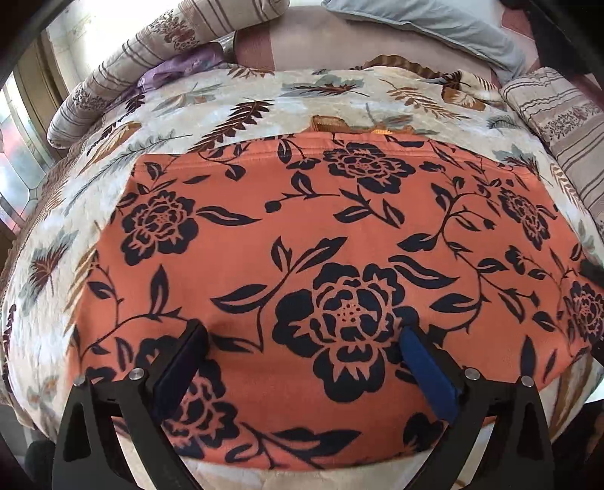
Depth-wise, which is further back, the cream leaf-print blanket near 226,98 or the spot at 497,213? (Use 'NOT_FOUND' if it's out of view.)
the cream leaf-print blanket near 226,98
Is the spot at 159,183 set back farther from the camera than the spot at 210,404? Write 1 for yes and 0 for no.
1
